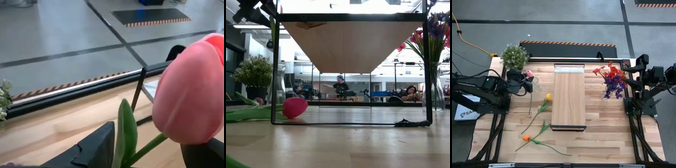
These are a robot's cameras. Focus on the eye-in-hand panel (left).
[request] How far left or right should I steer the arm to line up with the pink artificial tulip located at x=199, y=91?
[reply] Right 1.4 centimeters
